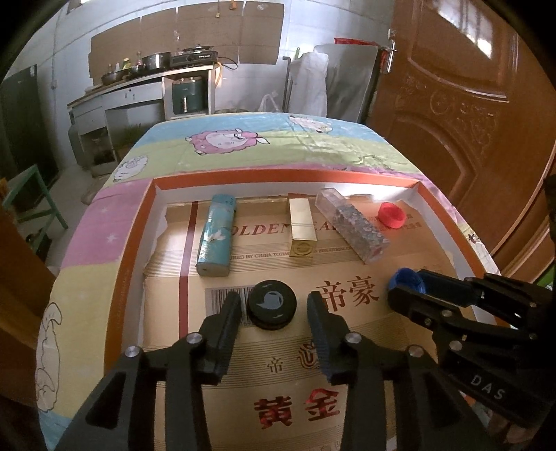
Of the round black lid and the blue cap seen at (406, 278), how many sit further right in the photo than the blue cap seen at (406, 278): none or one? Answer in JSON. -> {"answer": "none"}
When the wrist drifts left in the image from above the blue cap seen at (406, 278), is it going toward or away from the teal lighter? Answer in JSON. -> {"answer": "toward"}
